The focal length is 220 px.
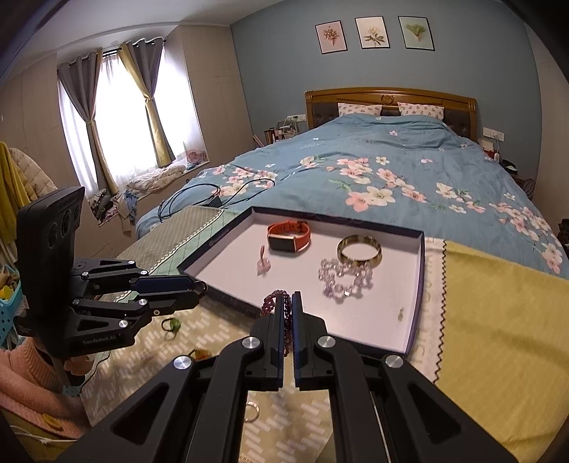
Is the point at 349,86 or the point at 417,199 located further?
the point at 349,86

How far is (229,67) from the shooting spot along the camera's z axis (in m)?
2.064

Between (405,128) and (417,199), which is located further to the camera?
(405,128)

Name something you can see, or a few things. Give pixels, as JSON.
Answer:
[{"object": "bracelet", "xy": [271, 303]}]

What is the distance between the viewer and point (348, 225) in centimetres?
31.2

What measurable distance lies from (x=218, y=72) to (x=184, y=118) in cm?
74.5

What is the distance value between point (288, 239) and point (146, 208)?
6.850ft

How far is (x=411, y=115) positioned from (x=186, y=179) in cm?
230.9

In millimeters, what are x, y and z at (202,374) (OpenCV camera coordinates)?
(-30, 47, 66)

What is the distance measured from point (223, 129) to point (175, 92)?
83.2 centimetres

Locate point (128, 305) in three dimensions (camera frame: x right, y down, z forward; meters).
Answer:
(-0.116, 0.044, 0.127)

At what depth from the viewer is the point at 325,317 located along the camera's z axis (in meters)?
0.217

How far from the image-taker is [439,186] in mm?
634

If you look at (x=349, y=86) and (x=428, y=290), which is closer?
(x=428, y=290)

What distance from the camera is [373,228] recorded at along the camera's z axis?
29.4cm

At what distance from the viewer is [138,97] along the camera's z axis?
5.304 ft

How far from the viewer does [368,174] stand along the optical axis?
25.71 inches

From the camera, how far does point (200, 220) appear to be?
46.3 cm
